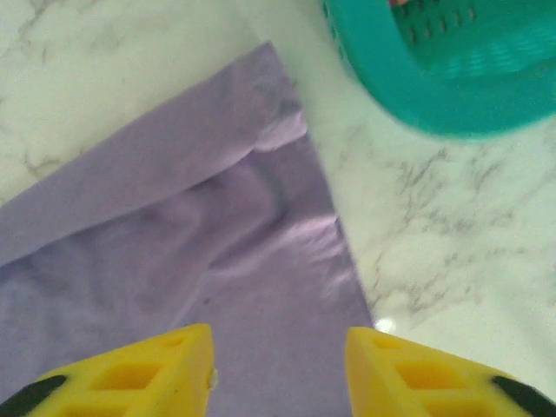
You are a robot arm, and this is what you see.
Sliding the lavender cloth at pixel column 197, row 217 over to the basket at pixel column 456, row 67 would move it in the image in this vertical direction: up.
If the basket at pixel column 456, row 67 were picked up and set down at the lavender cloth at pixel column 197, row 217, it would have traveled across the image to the left.
